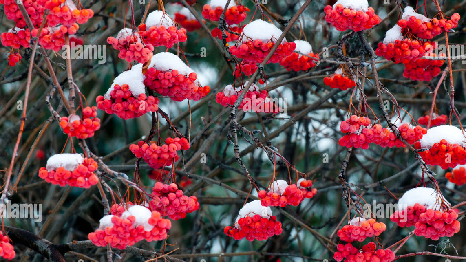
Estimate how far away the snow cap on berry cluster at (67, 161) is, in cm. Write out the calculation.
Edge pixels: (46, 162), (83, 162)
True size: about 14.2 cm
Size in the image = 83 - 46 = 37 px
Focal length: about 520 px
Depth = focal length * true size / size in the image = 520 * 14.2 / 37 = 199.6 cm
